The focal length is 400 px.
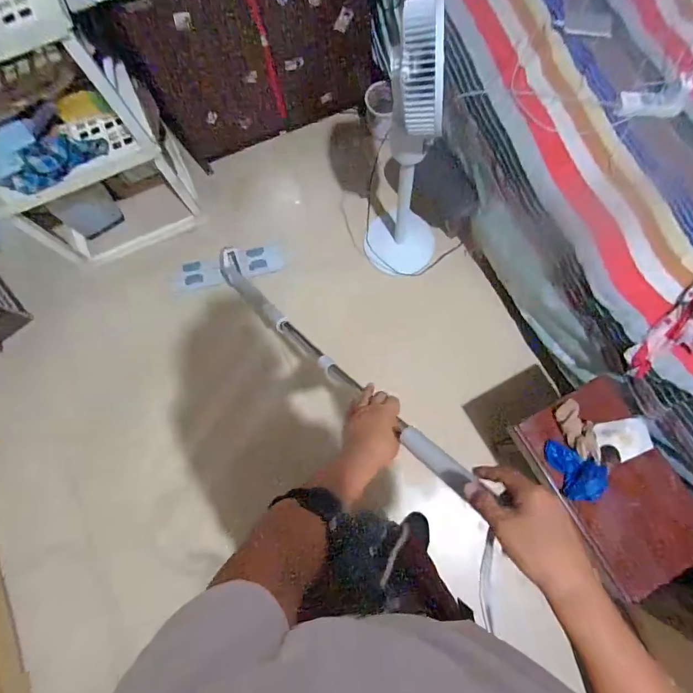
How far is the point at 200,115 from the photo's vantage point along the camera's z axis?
140.1 cm

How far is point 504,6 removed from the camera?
1.166m

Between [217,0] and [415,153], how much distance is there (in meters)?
0.737

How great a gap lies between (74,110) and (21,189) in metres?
0.278

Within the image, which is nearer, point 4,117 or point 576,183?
point 576,183

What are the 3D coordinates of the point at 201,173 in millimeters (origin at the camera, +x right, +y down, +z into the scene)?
(-528, -632, 1534)

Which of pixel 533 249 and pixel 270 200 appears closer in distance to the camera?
pixel 533 249

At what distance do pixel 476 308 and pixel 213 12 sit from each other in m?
1.241

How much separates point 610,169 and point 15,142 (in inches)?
64.22

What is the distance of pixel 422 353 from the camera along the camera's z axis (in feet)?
5.699

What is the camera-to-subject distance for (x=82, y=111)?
4.099 ft

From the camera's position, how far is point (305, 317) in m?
1.773

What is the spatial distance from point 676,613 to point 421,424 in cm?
104.4

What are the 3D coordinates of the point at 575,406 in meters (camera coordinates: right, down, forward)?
(0.552, 0.146, 0.937)

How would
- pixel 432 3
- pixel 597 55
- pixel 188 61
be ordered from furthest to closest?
pixel 188 61
pixel 597 55
pixel 432 3

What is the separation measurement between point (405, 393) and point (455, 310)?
1.465 feet

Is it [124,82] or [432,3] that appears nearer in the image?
[432,3]

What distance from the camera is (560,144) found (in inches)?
41.42

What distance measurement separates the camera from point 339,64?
140.5cm

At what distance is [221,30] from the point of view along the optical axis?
124.0cm

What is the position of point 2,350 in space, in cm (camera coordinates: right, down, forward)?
(-114.8, 1.7, 141.1)

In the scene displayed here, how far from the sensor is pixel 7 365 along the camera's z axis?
142.7 cm

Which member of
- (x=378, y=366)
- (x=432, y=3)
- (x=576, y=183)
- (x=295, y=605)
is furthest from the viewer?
(x=378, y=366)
